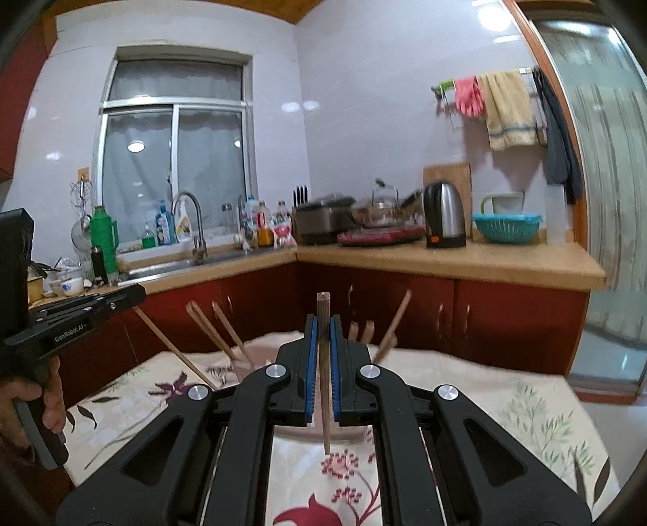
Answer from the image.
**In this image, which is closer: the point at (393, 296) or the point at (310, 291)?
A: the point at (310, 291)
B: the point at (393, 296)**
B

**In this image, which is closer: the point at (288, 102) or the point at (208, 253)?
A: the point at (208, 253)
B: the point at (288, 102)**
A

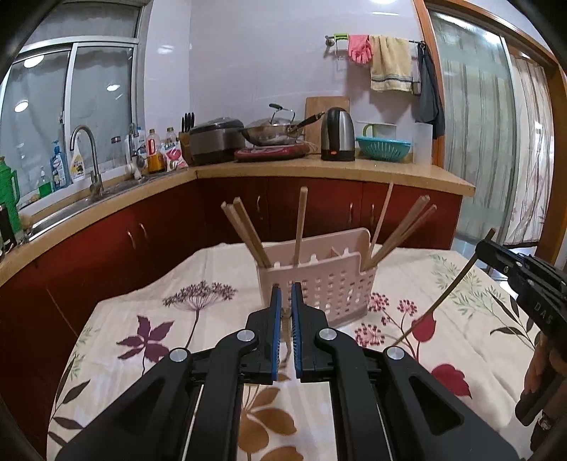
**In this image, which is closer: the point at (190, 240) or the point at (449, 303)?
A: the point at (449, 303)
B: the point at (190, 240)**
A

**In this image, which is closer: the point at (199, 165) or the point at (122, 302)?
A: the point at (199, 165)
B: the point at (122, 302)**
B

